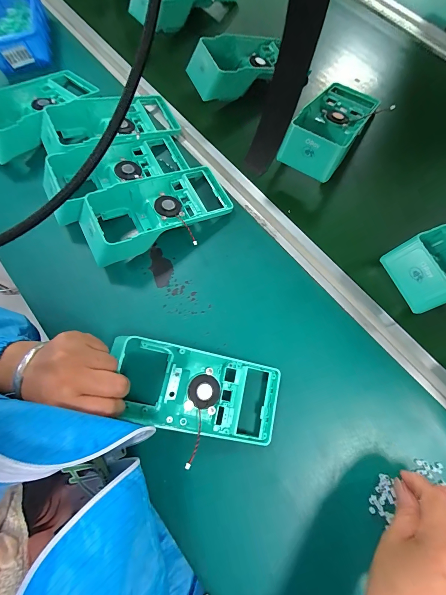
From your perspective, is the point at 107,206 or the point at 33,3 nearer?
the point at 107,206

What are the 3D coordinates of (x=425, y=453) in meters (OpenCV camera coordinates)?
(0.210, 0.162, 0.299)

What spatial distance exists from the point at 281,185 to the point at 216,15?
0.409 m

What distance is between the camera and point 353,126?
1.359ft

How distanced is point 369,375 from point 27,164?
1.829 ft

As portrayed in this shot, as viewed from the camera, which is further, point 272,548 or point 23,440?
point 272,548

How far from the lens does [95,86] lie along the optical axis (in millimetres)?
451

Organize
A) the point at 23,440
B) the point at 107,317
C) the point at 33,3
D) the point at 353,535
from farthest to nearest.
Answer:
the point at 33,3
the point at 107,317
the point at 353,535
the point at 23,440

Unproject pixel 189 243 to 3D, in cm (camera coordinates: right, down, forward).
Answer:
(-4.4, -7.2, 38.4)

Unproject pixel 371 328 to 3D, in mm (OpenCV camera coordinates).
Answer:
(178, 38, 347)

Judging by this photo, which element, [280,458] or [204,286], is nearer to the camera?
[280,458]

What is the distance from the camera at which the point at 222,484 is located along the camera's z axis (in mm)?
310

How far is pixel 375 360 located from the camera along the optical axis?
33.8 centimetres

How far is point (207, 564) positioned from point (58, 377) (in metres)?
0.246

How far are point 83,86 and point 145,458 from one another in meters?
0.552

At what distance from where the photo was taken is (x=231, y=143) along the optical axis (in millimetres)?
470

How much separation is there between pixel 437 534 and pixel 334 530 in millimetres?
107

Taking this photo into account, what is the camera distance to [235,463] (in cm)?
31.0

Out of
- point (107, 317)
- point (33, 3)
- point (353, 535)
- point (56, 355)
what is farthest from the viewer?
point (33, 3)

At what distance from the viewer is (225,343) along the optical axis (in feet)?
1.133

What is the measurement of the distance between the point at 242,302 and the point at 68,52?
486 mm

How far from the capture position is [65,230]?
0.384 m

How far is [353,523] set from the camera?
0.938 feet
